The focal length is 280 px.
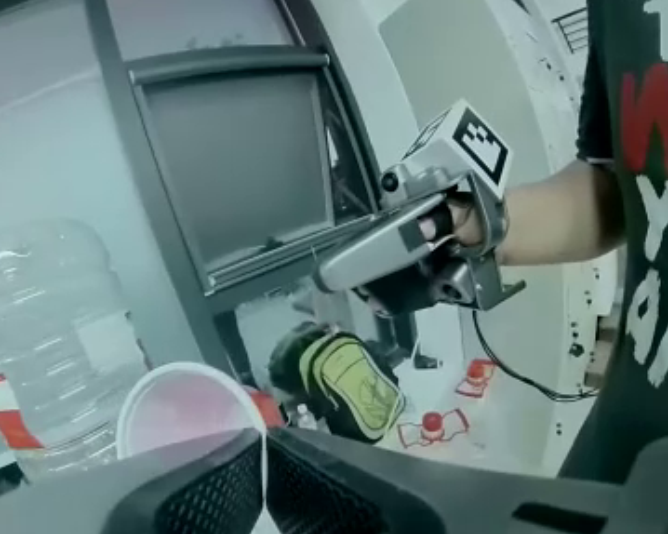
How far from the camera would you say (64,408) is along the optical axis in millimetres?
188

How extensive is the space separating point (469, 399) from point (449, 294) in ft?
2.977

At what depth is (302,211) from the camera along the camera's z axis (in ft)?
4.199

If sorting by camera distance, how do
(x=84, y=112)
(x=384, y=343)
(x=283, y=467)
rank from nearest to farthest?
(x=283, y=467)
(x=84, y=112)
(x=384, y=343)

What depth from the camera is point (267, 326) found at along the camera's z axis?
1.144 meters

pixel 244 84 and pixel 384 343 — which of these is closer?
pixel 244 84

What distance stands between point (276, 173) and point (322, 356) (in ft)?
2.538

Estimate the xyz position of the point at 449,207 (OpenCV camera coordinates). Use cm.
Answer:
(8.5, -4.4, 21.0)

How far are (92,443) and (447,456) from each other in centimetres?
96.2

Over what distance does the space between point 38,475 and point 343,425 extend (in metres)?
0.915

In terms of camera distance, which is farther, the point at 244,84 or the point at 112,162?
the point at 244,84

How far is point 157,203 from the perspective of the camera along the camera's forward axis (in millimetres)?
719

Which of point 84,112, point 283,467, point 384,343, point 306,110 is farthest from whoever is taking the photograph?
point 384,343

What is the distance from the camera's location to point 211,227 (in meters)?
1.009

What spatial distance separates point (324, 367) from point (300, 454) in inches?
39.04

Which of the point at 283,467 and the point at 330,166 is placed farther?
the point at 330,166

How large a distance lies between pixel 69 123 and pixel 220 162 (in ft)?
1.845

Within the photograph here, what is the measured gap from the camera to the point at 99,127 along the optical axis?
2.220ft

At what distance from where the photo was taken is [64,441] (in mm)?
179

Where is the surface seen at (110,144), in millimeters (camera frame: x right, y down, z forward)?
(-702, -435, 702)

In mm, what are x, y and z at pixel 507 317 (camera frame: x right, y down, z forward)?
(638, 168, 995)

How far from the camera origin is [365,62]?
41.61 inches

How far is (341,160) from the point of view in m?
1.285
